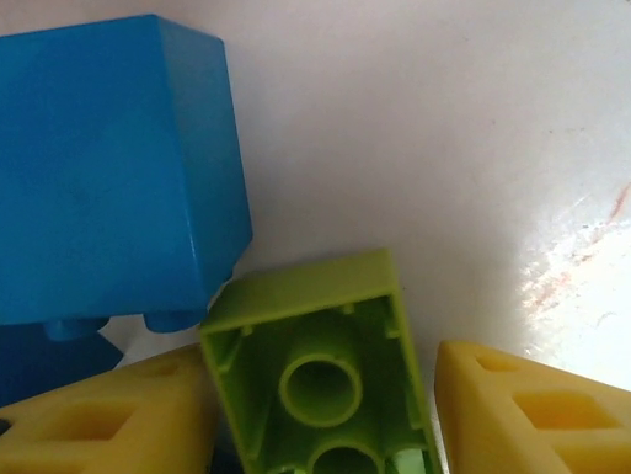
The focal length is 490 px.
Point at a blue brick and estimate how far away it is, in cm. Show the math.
Position in the image: (86, 175)
Edge pixels: (69, 27), (114, 316)
Apparent size = sqrt((114 - 69)**2 + (316 - 27)**2) = 292 px
Real size ~ 3.8 cm
Depth = focal length * real size / apparent size = 490 * 3.8 / 292 = 6.4 cm
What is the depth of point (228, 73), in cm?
8.8
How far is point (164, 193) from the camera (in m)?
0.062
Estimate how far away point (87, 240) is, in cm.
6.4
